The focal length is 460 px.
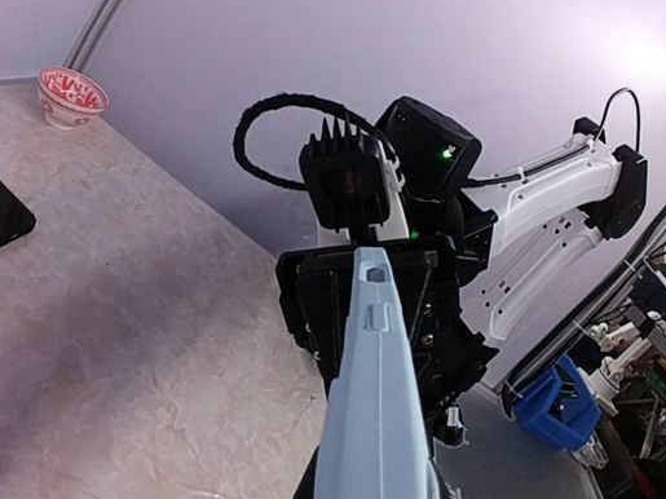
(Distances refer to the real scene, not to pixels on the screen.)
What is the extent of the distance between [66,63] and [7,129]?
0.301 m

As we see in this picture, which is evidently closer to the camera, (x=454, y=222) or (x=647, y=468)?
(x=454, y=222)

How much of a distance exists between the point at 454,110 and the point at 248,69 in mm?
335

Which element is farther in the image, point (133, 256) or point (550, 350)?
point (550, 350)

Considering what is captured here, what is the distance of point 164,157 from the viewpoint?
2.492ft

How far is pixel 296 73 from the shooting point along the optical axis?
2.246 feet

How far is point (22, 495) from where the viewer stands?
0.212m

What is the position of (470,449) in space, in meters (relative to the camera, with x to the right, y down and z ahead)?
(0.194, 0.291, 0.598)

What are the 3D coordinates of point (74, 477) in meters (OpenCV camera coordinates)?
(-0.177, 0.154, 0.249)

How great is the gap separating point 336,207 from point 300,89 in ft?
1.755

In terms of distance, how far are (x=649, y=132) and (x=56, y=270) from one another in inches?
34.09

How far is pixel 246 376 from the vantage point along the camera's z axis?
452 millimetres

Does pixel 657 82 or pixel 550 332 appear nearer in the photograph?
pixel 657 82

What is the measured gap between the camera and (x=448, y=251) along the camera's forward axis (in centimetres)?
24.4

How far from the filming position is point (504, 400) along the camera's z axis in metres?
0.807

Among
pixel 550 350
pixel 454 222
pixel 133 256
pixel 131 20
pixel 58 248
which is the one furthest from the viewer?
pixel 550 350

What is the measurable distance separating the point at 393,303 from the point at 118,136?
692mm

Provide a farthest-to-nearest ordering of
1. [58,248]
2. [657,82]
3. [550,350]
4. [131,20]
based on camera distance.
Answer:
[550,350] > [131,20] > [657,82] > [58,248]

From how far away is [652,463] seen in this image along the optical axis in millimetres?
2576

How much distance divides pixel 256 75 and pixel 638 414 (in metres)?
4.195

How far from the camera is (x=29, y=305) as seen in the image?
32.8 cm

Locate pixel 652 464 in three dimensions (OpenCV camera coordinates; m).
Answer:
(2.337, 1.639, 2.548)

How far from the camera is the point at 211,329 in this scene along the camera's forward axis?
18.77 inches
